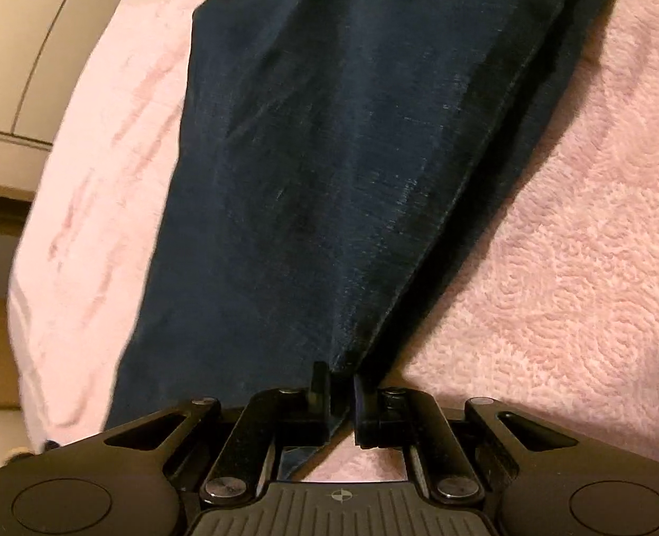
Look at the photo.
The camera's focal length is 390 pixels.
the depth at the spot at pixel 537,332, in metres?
0.11 m
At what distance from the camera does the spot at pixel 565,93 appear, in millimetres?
98 mm
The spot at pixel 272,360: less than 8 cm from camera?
no
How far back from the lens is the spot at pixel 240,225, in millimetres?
168 mm
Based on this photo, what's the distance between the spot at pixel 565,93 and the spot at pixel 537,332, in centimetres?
8 cm
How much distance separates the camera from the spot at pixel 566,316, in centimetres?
11 cm
